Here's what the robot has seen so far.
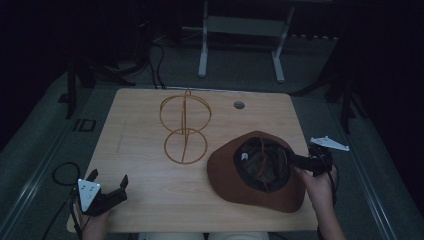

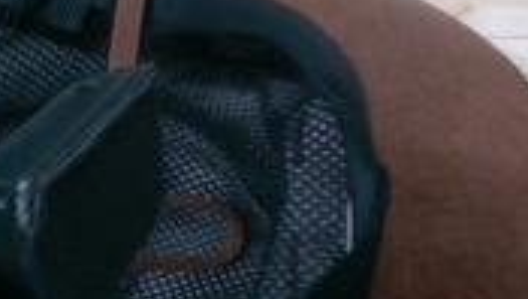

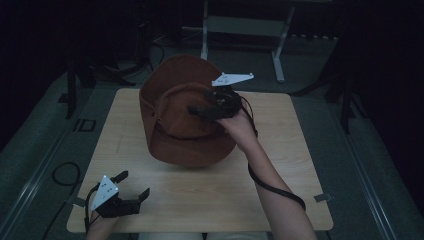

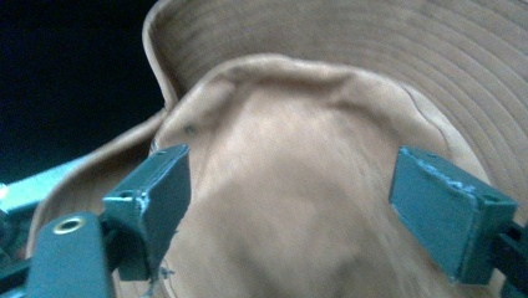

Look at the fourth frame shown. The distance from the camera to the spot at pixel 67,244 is 5.6 cm.
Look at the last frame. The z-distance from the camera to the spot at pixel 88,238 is 5.8 cm.
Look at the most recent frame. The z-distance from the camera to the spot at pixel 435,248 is 7.8 cm.
